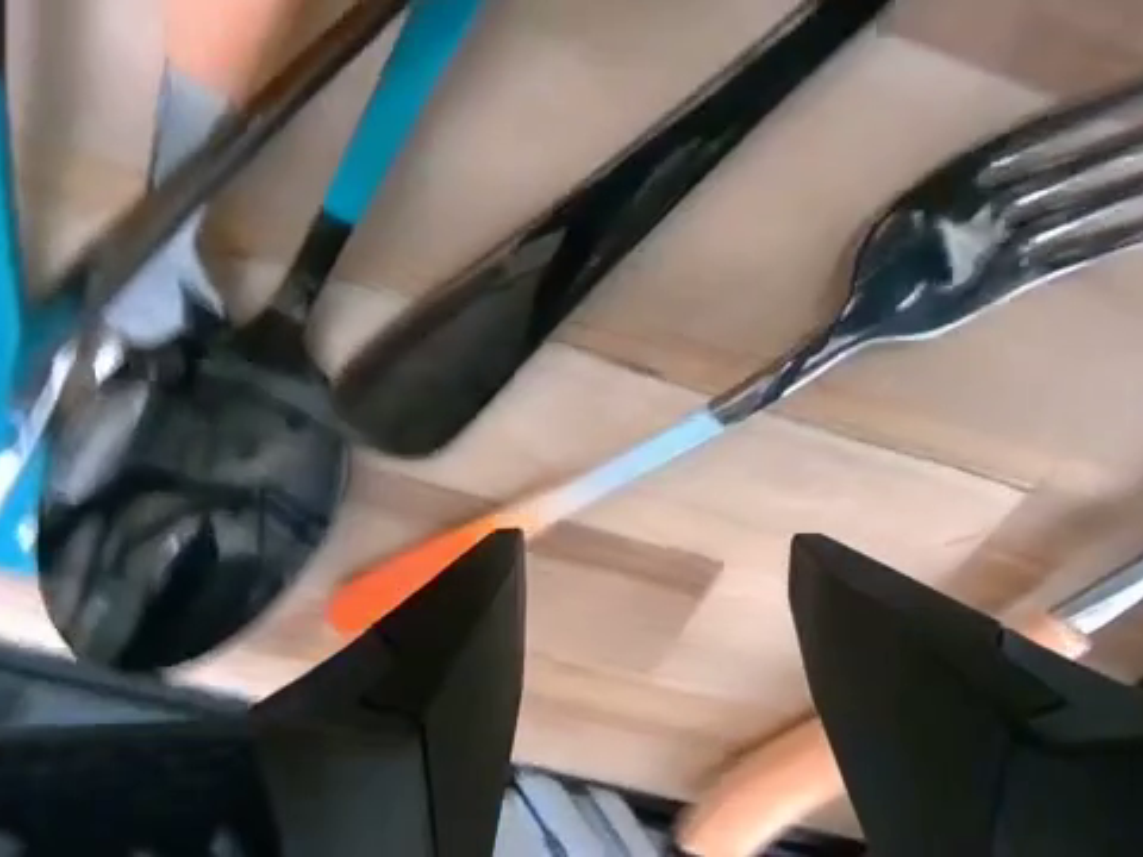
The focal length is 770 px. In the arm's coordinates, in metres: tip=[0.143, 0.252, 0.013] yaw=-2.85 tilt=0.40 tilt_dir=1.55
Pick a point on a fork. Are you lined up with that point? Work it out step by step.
Fork: pixel (1091, 182)
Spot straight below the gripper: (688, 466)
Error right in the image ≈ 0.044 m
Error up in the image ≈ 0.048 m
Image right, in the arm's axes = (cos(yaw), sin(yaw)) = (cos(-2.85), sin(-2.85)) = (-0.958, -0.287)
Image up, in the arm's axes = (-sin(yaw), cos(yaw)) = (0.287, -0.958)
Move = error right * image right + error up * image up = 0.044 * (-0.958, -0.287) + 0.048 * (0.287, -0.958) = (-0.028, -0.059) m
New position = tip + move = (0.143, 0.252) + (-0.028, -0.059) = (0.115, 0.193) m
Length of the move = sqrt((-0.028)^2 + (-0.059)^2) = 0.065 m
Lined up (within 0.02 m)? 0.065 >= 0.02, so no
